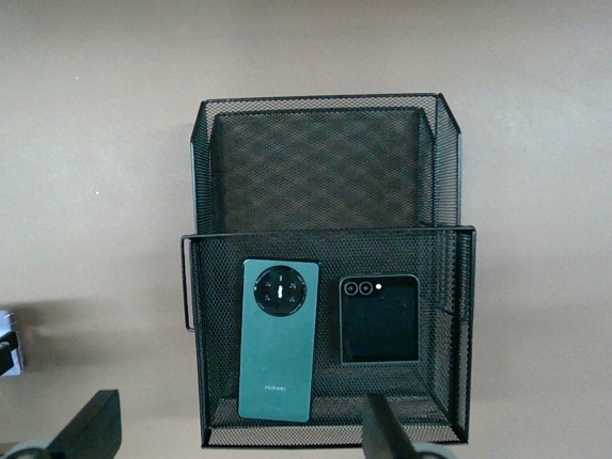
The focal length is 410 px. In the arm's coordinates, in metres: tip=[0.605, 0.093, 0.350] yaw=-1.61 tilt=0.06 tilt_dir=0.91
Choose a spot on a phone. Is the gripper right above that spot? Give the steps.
Phone: at (281, 288)
Where the gripper would land: (269, 297)
Offset right in the image ~ 0.011 m
Offset up in the image ~ 0.008 m
Image right, in the arm's axes = (cos(yaw), sin(yaw)) = (cos(-1.61), sin(-1.61)) = (-0.039, -0.999)
Image up, in the arm's axes = (-sin(yaw), cos(yaw)) = (0.999, -0.039)
Move = offset right * image right + offset up * image up = 0.011 * (-0.039, -0.999) + 0.008 * (0.999, -0.039) = (0.008, -0.011) m
Target = tip + move = (0.605, 0.093) + (0.008, -0.011) = (0.613, 0.082) m
Length of the move = sqrt(0.008**2 + (-0.011)**2) = 0.014 m
Lined up (within 0.02 m)? 0.014 < 0.02, so yes
